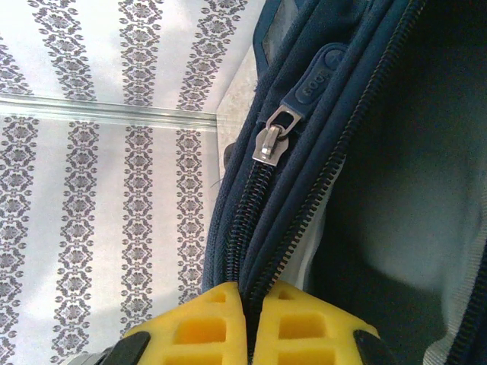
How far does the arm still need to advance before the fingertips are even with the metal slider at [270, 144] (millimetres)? 17
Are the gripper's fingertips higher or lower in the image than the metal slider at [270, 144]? lower
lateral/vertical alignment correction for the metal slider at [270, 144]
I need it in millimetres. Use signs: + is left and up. -7, +44
